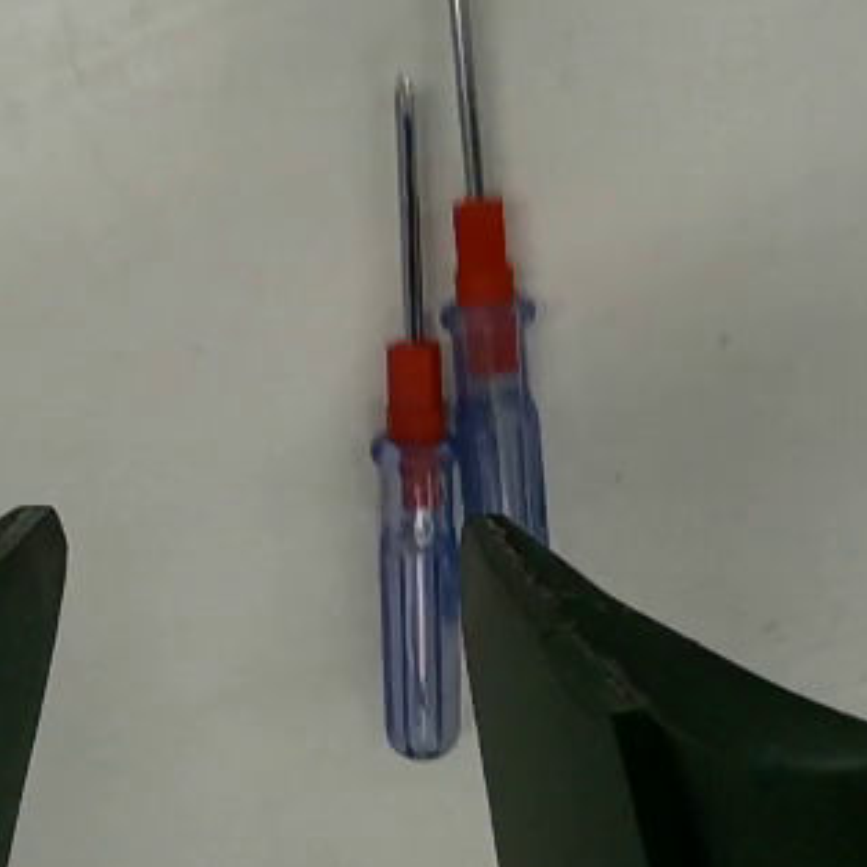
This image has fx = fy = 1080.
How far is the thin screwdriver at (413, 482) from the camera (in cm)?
25.2
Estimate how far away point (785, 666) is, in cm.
25.9
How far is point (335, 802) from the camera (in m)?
0.281
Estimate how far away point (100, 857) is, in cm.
29.2
